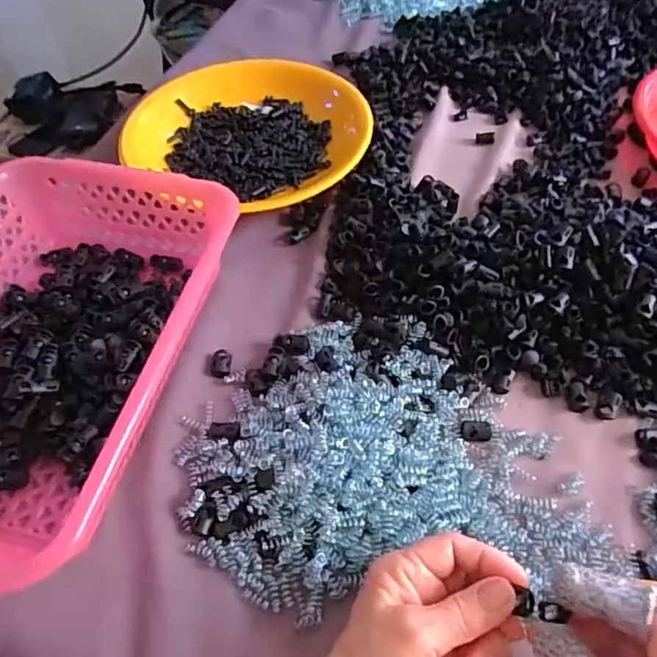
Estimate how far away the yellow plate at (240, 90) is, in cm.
55.4
